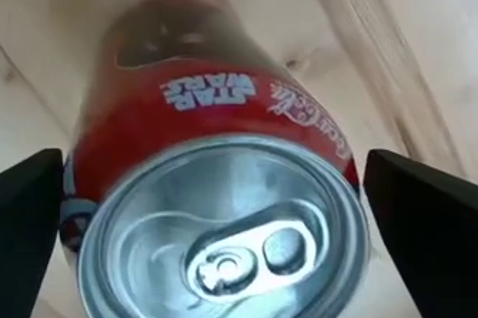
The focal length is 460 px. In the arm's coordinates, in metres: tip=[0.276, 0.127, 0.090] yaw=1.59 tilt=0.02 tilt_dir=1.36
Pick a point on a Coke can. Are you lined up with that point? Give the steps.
Coke can: pixel (211, 228)
Spot straight below the gripper: (227, 172)
Error right in the picture ≈ -0.006 m
Error up in the picture ≈ 0.001 m
Picture right, in the arm's axes = (cos(yaw), sin(yaw)) = (cos(1.59), sin(1.59)) = (-0.019, 1.000)
Picture up, in the arm's axes = (-sin(yaw), cos(yaw)) = (-1.000, -0.019)
Move = error right × picture right + error up × picture up = -0.006 × (-0.019, 1.000) + 0.001 × (-1.000, -0.019) = (-0.001, -0.006) m
New position = tip + move = (0.276, 0.127) + (-0.001, -0.006) = (0.275, 0.121) m
Length of the move = √((-0.001)² + (-0.006)²) = 0.006 m
Lined up (within 0.02 m)? 0.006 < 0.02, so yes
